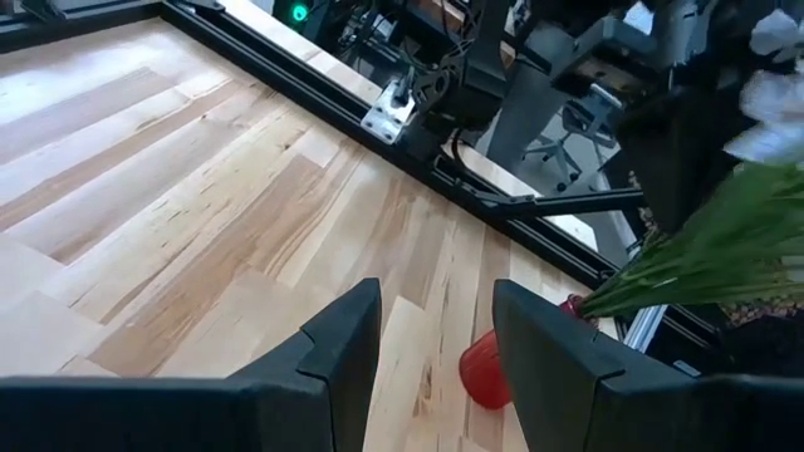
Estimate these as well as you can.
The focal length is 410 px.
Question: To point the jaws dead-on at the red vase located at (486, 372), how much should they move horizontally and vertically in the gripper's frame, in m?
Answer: right by 0.060 m, then down by 0.182 m

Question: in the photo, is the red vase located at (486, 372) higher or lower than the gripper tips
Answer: lower

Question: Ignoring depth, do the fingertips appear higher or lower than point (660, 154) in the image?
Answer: lower

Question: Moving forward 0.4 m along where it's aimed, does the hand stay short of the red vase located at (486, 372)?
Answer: no

